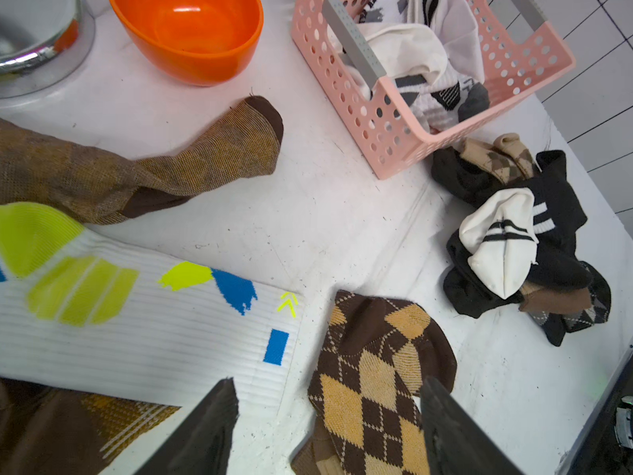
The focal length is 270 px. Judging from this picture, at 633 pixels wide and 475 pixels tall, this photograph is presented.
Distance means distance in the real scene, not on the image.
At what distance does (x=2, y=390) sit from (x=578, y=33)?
73.4 centimetres

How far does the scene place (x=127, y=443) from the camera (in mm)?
148

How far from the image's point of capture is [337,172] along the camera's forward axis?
0.27m

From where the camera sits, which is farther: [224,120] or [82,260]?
[224,120]

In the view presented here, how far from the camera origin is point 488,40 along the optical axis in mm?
374

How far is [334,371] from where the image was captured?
208mm

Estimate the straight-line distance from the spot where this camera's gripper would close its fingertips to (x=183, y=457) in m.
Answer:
0.05

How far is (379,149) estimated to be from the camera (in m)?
0.26

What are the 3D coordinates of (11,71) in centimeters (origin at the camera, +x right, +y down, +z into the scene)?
(-22.0, -11.2, 19.6)

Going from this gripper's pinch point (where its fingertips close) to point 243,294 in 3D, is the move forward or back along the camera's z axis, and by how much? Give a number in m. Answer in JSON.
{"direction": "forward", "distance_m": 0.109}

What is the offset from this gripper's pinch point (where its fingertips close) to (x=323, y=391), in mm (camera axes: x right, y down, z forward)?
(4, 58, 106)

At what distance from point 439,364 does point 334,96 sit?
268 mm

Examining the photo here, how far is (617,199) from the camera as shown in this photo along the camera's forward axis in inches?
17.58

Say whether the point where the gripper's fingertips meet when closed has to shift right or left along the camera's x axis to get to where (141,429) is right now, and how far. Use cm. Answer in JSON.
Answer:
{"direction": "left", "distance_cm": 10.2}

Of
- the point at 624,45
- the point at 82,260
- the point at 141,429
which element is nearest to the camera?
the point at 141,429

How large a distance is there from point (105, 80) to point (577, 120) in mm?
667

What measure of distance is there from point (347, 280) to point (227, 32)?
0.809 ft

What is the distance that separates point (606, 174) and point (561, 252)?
31.7 centimetres

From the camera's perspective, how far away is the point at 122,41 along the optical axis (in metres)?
0.24

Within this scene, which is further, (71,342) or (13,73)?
(13,73)

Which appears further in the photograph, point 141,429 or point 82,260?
point 82,260

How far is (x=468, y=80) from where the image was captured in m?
0.33

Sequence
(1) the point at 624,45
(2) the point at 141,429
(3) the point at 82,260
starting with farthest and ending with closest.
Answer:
(1) the point at 624,45
(3) the point at 82,260
(2) the point at 141,429

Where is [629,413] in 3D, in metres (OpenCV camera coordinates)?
(0.338, 0.178, 0.282)

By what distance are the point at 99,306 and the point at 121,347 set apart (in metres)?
0.03

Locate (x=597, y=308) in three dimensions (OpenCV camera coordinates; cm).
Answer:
(34.4, 8.2, 32.1)

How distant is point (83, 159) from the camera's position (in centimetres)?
17.3
